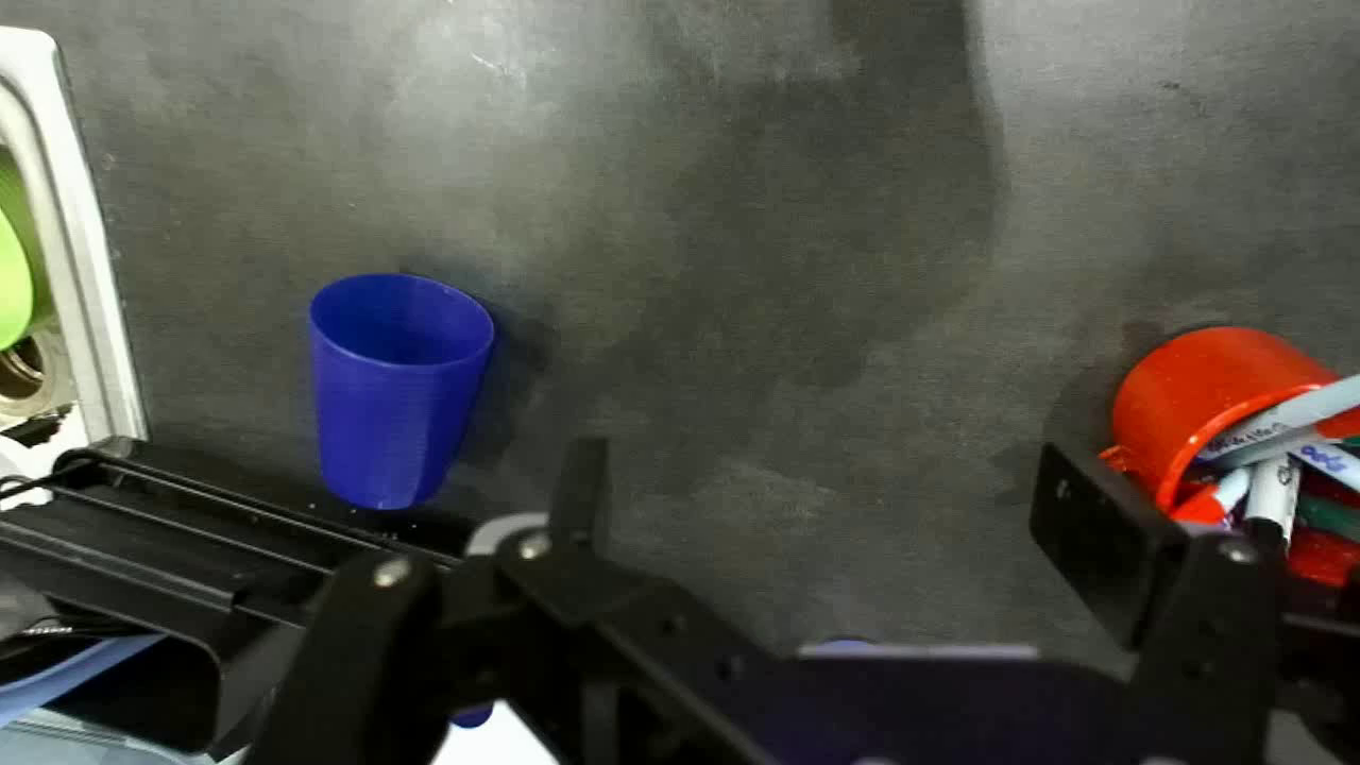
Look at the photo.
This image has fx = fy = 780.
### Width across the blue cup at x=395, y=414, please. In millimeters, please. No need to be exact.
about 75 millimeters

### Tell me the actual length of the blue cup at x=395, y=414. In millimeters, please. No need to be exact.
about 122 millimeters

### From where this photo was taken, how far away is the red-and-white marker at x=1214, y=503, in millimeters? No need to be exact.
about 287 millimeters

